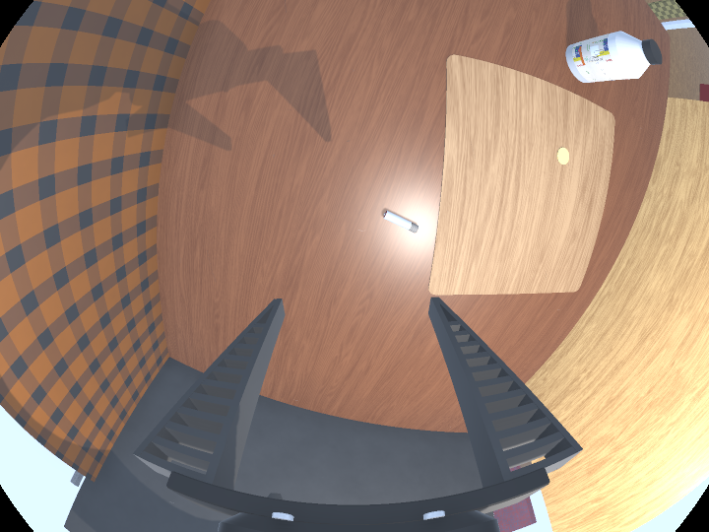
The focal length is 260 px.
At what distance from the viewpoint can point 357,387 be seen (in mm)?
456

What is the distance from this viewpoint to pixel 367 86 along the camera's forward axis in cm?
24.1

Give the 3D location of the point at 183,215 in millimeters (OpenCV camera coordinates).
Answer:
(-247, -73, 314)

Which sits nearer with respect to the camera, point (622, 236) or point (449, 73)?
point (449, 73)

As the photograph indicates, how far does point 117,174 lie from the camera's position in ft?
0.659

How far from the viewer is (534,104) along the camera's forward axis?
22.9 cm

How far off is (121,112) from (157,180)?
5.17 inches

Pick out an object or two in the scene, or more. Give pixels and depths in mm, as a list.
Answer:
- coin [562, 156]: 252 mm
- battery [401, 222]: 302 mm

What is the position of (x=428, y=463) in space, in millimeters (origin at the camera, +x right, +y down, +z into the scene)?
(169, 448, 453)

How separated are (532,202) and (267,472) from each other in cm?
60.9

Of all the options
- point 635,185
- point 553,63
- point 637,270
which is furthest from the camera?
point 637,270

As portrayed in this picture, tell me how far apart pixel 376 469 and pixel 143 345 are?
513mm

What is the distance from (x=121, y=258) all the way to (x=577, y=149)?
2.154 ft

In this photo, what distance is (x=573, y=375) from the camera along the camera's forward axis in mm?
514

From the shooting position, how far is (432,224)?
312 millimetres

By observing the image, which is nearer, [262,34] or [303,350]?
[262,34]

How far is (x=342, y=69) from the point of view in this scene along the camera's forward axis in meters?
0.233

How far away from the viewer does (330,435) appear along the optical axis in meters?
0.460
